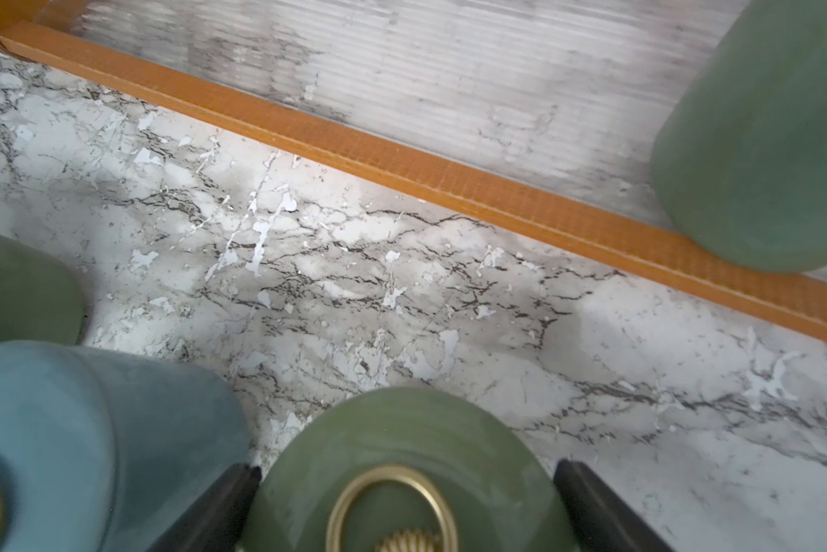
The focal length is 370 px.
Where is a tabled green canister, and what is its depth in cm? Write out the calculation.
Location: (404, 435)
Edge pixels: (255, 499), (561, 499)
Apparent size = 561 - 255 = 306 px
True size ≈ 6.8 cm
Distance from the camera = focal length * true size / apparent size = 370 * 6.8 / 306 = 8.2 cm
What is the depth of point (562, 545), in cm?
7.4
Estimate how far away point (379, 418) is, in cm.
8.2
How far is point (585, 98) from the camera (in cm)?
19.1
